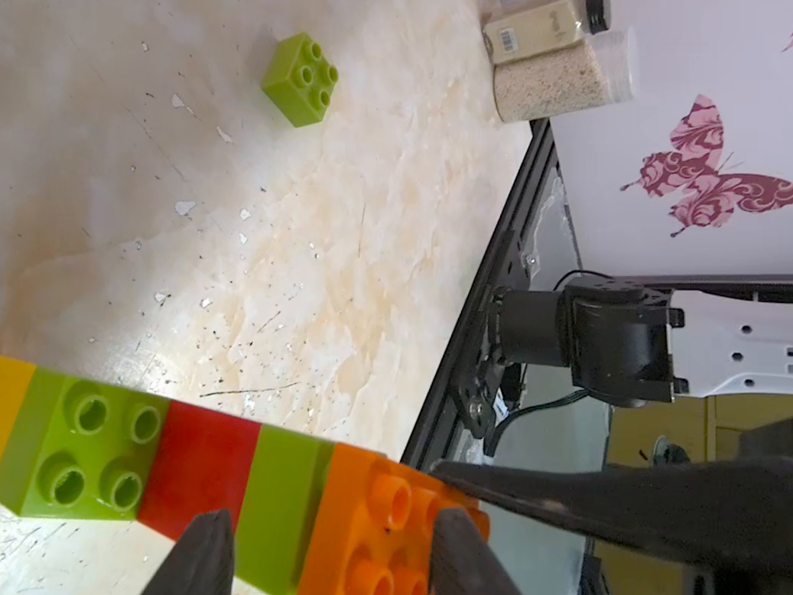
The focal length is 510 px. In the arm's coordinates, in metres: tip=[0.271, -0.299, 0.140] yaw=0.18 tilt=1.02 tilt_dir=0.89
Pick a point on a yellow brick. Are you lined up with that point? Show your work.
Yellow brick: pixel (4, 376)
Going straight down, the gripper lands at: (127, 473)
Error right in the image ~ -0.018 m
Error up in the image ~ 0.023 m
Image right, in the arm's axes = (cos(yaw), sin(yaw)) = (cos(0.18), sin(0.18)) = (0.984, 0.179)
Image up, in the arm's axes = (-sin(yaw), cos(yaw)) = (-0.179, 0.984)
Move = error right * image right + error up * image up = -0.018 * (0.984, 0.179) + 0.023 * (-0.179, 0.984) = (-0.022, 0.019) m
Goal = tip + move = (0.271, -0.299) + (-0.022, 0.019) = (0.249, -0.280) m
Length of the move = sqrt((-0.022)**2 + 0.019**2) = 0.029 m
Lined up (within 0.02 m)? 0.029 >= 0.02, so no
